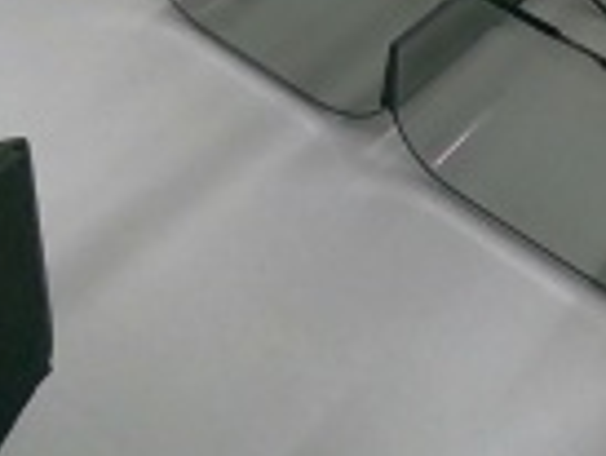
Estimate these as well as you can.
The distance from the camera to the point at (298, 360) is 5.9 inches.
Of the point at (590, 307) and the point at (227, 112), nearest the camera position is the point at (590, 307).
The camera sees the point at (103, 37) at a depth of 7.5 inches.
